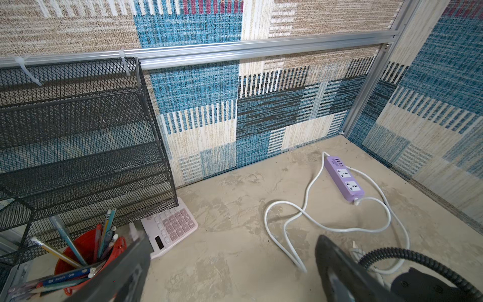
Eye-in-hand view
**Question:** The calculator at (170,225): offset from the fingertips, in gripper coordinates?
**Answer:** left by 16.7 centimeters, down by 28.9 centimeters and forward by 24.9 centimeters

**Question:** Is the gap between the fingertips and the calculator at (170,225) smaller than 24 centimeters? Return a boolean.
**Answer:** false

